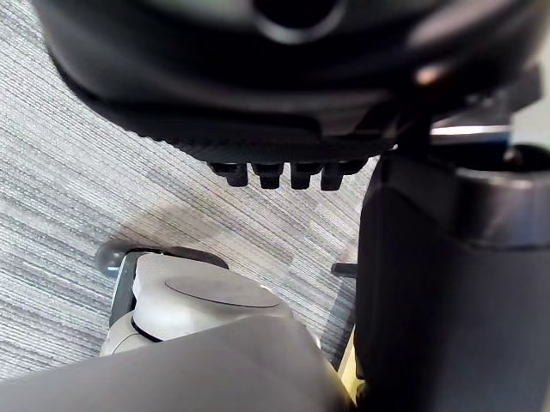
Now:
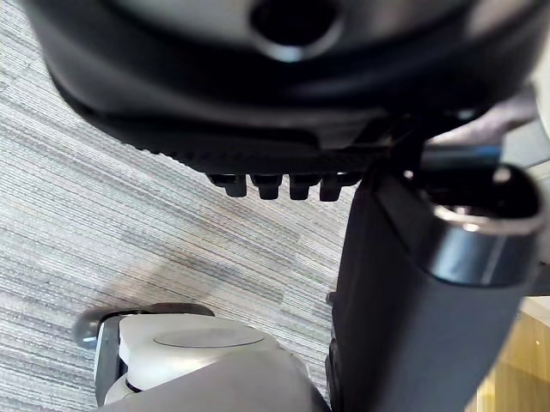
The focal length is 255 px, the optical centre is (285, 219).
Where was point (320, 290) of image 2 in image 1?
[327, 259]
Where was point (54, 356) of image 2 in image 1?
[75, 279]
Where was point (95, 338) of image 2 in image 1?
[118, 269]
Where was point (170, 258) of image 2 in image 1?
[192, 204]
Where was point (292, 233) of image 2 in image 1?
[311, 200]
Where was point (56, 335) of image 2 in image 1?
[78, 260]
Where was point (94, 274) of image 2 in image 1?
[118, 207]
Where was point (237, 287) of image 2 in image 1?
[252, 243]
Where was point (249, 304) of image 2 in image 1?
[261, 260]
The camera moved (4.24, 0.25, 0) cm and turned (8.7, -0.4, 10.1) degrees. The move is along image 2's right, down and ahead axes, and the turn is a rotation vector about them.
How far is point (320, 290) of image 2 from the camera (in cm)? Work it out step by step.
Same point in image 1: (327, 259)
Lens distortion: small
With the camera's turn undone = (327, 259) rotated by (-8.7, 0.4, -10.1) degrees = (340, 291)
Shift in x = 340 − 320 = 20 px
Pixels from centre = 340 − 285 = 55 px
Depth = (focal length × move right − pixels from centre × move ahead) ÷ shift = (255 × 4.24 − 55 × 0) ÷ 20 = (1081.2 − 0) ÷ 20 = 1081.2 ÷ 20 = 54.1 cm
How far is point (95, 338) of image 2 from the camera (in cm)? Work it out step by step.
Same point in image 1: (118, 269)
Lens distortion: small
With the camera's turn undone = (118, 269) rotated by (-8.7, 0.4, -10.1) degrees = (127, 341)
Shift in x = 127 − 95 = 32 px
Pixels from centre = 127 − 285 = -158 px
Depth = (focal length × move right − pixels from centre × move ahead) ÷ shift = (255 × 4.24 − (-158) × 0) ÷ 32 = (1081.2 − 0) ÷ 32 = 1081.2 ÷ 32 = 33.8 cm
